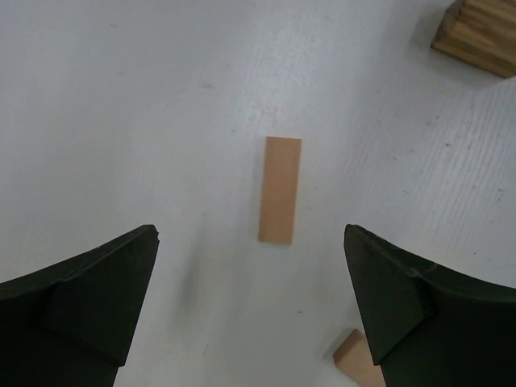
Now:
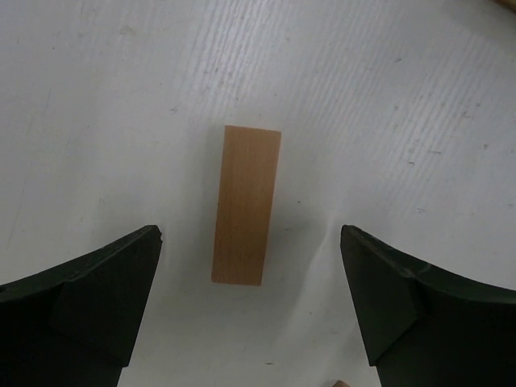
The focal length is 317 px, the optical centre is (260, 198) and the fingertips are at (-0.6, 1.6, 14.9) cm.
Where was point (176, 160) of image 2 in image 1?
[235, 162]
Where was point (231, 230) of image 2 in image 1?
[270, 205]
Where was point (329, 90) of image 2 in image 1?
[332, 113]
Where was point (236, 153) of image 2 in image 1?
[273, 153]
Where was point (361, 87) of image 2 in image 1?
[353, 110]
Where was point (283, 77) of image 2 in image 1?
[302, 106]
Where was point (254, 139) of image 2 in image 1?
[284, 143]
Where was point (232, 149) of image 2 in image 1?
[270, 151]
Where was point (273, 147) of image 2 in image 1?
[297, 148]
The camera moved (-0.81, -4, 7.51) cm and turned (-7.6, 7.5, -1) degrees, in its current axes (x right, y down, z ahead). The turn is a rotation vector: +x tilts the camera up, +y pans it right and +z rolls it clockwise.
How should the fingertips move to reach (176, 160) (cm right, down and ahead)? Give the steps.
Same point in image 1: (235, 162)
Lens distortion: small
Without the rotation = (235, 162) rotated by (7.6, -7.5, 1) degrees = (192, 116)
Parallax in y = 116 − 160 = -44 px
Pixels from centre = 116 − 198 = -82 px
Depth = (focal length × move down − pixels from centre × move ahead) / parallax = (317 × (-4) − (-82) × 7.51) / (-44) = (-1268 − (-615.82)) / (-44) = -652.18 / (-44) = 14.8 cm
Right of the camera = (x − centre x) × depth / focal length = (176 − 260) × 14.8 / 317 = -3.9 cm
Down from the camera = (y − centre y) × depth / focal length = (160 − 198) × 14.8 / 317 = -1.8 cm
From the fingertips = (right, down, depth) − fingertips = (-3.9, -1.8, 14.8) − (-0.6, 1.6, 14.9) = (-3.3, -3.4, -0.1) cm
Would the fingertips close on that exact spot? no
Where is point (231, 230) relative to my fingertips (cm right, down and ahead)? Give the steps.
Same point in image 1: (270, 205)
Lens distortion: small
Without the rotation = (270, 205) rotated by (7.6, -7.5, 1) degrees = (229, 162)
Parallax in y = 162 − 230 = -68 px
Pixels from centre = 162 − 198 = -36 px
Depth = (focal length × move down − pixels from centre × move ahead) / parallax = (317 × (-4) − (-36) × 7.51) / (-68) = (-1268 − (-270.36)) / (-68) = -997.64 / (-68) = 14.7 cm
Right of the camera = (x − centre x) × depth / focal length = (231 − 260) × 14.7 / 317 = -1.3 cm
Down from the camera = (y − centre y) × depth / focal length = (230 − 198) × 14.7 / 317 = 1.5 cm
From the fingertips = (right, down, depth) − fingertips = (-1.3, 1.5, 14.7) − (-0.6, 1.6, 14.9) = (-0.7, -0.1, -0.2) cm
Would the fingertips close on that exact spot? yes
